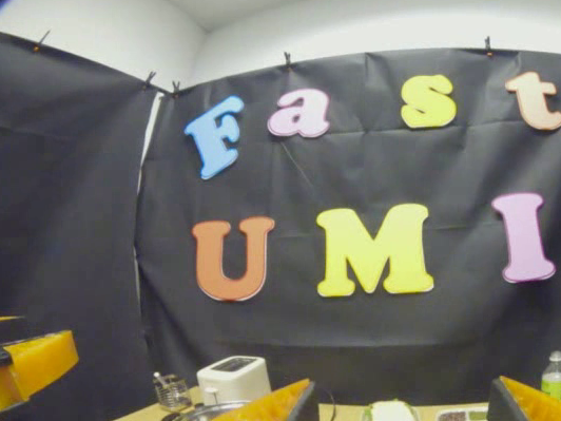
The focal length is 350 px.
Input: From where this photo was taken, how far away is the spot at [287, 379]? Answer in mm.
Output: 992 millimetres
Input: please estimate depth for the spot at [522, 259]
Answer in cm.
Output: 80 centimetres
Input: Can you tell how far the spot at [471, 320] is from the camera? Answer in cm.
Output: 82 centimetres
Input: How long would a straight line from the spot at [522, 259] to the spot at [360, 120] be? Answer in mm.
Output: 778 millimetres
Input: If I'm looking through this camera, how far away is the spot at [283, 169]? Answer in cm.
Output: 118 centimetres
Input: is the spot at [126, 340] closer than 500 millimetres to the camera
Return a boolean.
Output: False
